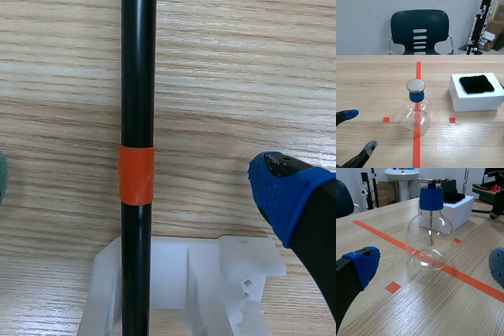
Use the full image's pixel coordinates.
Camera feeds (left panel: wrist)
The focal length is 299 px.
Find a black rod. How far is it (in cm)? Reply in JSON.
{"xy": [137, 123], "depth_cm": 10.4}
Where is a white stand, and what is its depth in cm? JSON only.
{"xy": [203, 283], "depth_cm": 12.6}
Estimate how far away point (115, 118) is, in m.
0.129
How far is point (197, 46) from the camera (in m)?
0.119
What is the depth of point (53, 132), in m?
0.131
